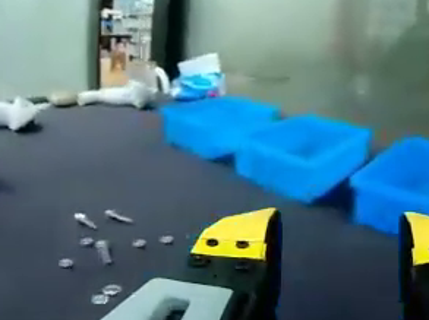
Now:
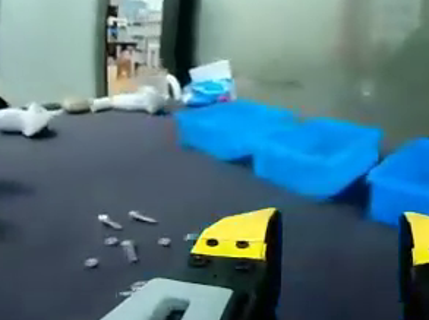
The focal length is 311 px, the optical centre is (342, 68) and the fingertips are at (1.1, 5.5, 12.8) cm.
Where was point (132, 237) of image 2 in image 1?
[107, 237]
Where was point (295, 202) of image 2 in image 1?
[282, 203]
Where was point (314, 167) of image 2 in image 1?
[298, 167]
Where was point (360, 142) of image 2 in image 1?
[349, 142]
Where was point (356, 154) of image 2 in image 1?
[343, 154]
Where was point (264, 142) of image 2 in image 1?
[247, 141]
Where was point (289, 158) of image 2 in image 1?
[273, 158]
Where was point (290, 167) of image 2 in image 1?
[274, 167]
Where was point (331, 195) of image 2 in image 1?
[316, 196]
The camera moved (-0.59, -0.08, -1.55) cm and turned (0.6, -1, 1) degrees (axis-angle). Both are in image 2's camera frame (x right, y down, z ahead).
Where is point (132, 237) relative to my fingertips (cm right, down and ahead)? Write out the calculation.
Match in image 1: (107, 237)
Lens distortion: too large to triangulate
Depth ~ 19.3 cm
Right of the camera ~ -18.2 cm
Down from the camera ~ 14.7 cm
Offset = (right, down, depth) - fingertips = (-18.2, 14.7, 19.3) - (1.1, 5.5, 12.8) = (-19.3, 9.2, 6.5) cm
Between the fingers? no
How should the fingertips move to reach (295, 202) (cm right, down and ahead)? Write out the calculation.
Match in image 1: (282, 203)
Lens distortion: too large to triangulate
Depth ~ 31.5 cm
Right of the camera ~ -5.2 cm
Down from the camera ~ 14.7 cm
Offset = (right, down, depth) - fingertips = (-5.2, 14.7, 31.5) - (1.1, 5.5, 12.8) = (-6.3, 9.2, 18.7) cm
Between the fingers? no
